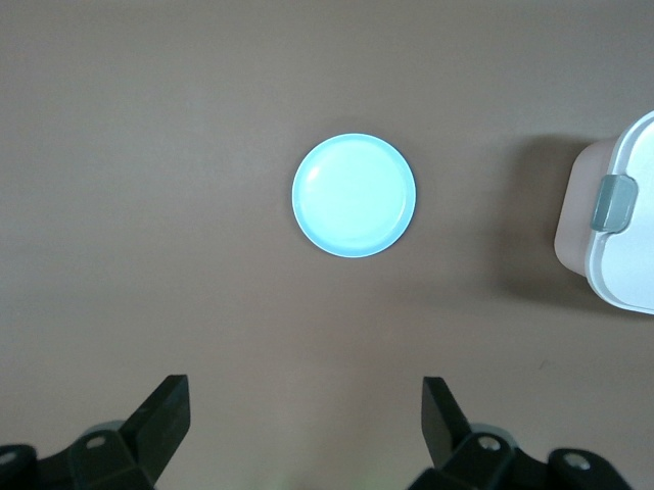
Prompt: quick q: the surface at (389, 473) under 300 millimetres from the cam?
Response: no

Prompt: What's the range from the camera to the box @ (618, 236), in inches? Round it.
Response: 18 inches

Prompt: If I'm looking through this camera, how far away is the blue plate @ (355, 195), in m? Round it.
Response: 0.61 metres

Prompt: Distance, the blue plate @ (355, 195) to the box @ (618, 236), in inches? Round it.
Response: 13 inches

